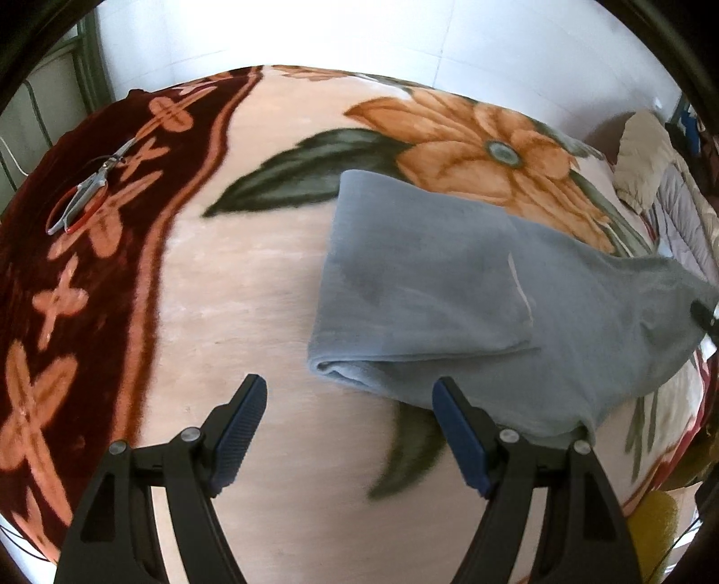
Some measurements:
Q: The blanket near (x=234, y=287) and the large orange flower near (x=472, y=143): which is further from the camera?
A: large orange flower
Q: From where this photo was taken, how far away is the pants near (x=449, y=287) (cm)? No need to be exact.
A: 17
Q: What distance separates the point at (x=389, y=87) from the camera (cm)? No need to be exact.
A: 38
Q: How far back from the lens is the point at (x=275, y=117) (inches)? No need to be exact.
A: 12
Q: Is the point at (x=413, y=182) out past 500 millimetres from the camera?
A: no
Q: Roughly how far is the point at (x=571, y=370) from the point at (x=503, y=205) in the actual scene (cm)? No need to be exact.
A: 20
